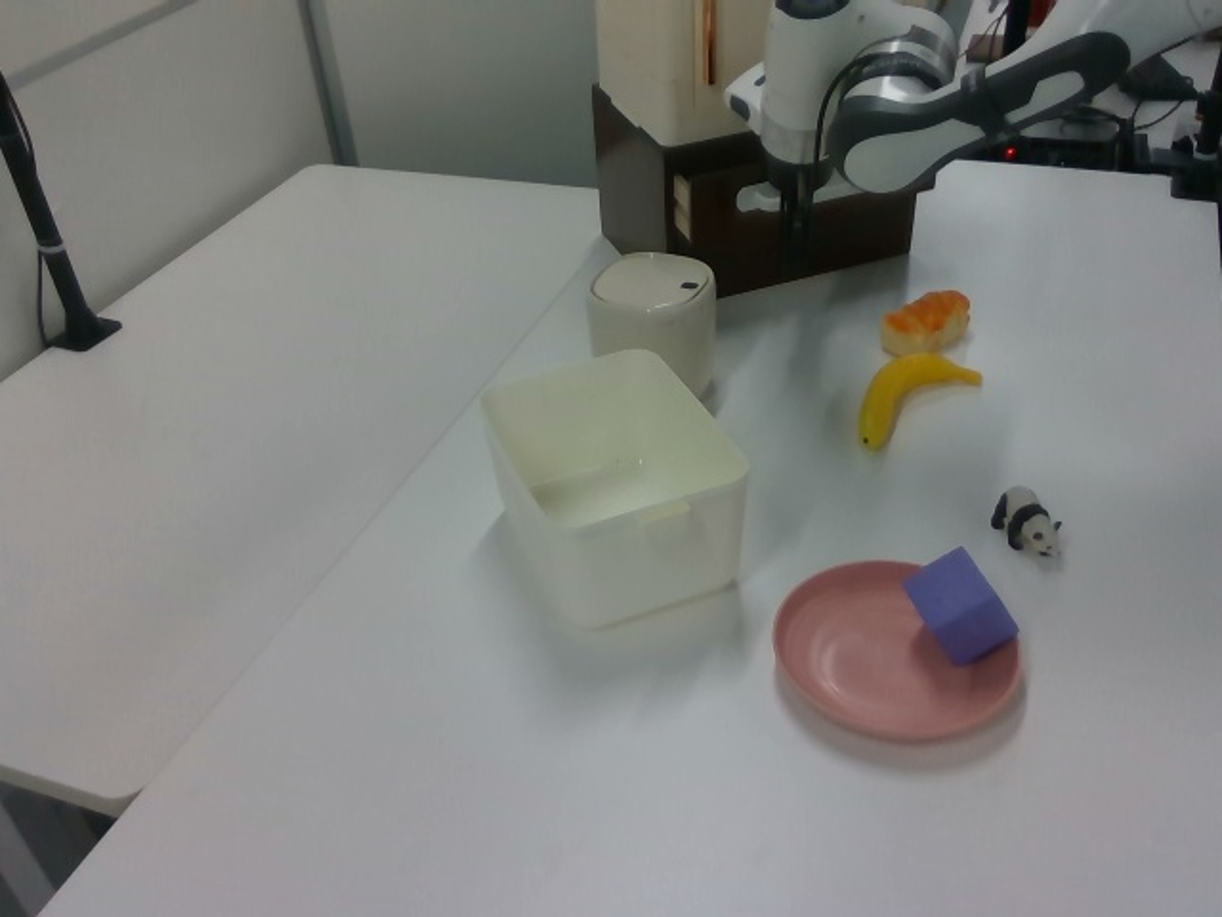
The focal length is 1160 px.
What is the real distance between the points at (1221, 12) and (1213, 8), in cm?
0.8
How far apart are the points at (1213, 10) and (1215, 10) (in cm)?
0.1
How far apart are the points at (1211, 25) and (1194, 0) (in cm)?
3.5
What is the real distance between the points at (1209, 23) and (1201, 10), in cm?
2.0
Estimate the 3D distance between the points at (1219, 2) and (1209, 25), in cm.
2.8
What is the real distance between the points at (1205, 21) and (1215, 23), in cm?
1.0
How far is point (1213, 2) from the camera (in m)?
0.88
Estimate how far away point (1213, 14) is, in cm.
89.3
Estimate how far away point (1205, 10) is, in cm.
89.1
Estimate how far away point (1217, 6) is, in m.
0.89
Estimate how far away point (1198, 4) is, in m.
0.89
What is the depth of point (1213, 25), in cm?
91.0
